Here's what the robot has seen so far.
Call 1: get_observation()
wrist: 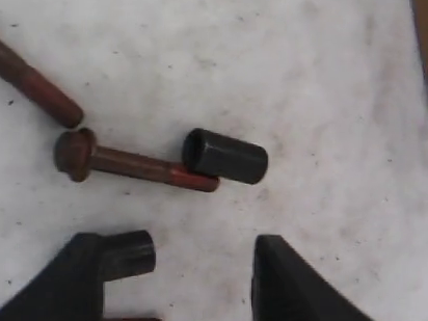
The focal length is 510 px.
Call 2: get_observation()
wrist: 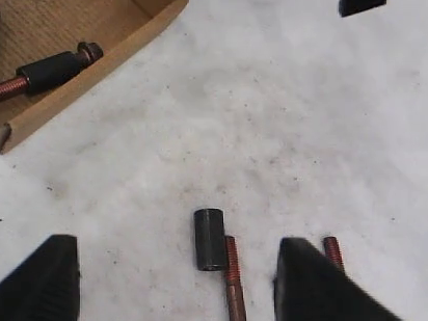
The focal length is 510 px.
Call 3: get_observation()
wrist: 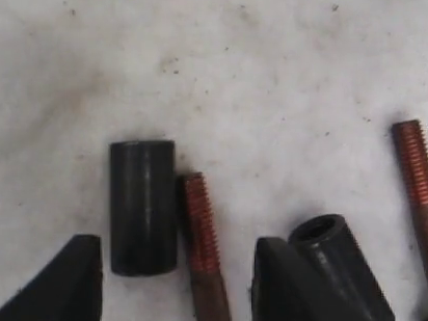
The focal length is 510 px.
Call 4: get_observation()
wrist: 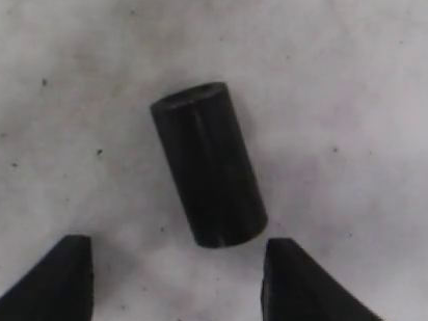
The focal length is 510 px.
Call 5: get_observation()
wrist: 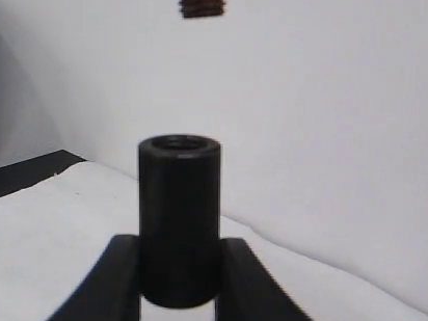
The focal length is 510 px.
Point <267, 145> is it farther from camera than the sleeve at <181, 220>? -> yes
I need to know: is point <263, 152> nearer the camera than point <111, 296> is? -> no
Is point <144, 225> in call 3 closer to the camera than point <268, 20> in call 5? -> yes
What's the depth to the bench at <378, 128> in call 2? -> 41.4 centimetres
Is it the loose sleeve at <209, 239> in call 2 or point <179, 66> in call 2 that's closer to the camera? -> the loose sleeve at <209, 239> in call 2
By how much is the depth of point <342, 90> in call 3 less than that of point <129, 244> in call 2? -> 12.5 centimetres
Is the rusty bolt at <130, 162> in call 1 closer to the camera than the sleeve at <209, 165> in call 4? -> no
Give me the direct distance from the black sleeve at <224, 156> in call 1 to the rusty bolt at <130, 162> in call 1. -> 3.9 centimetres
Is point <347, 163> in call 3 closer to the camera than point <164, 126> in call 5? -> yes
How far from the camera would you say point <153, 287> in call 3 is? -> 14.5 centimetres
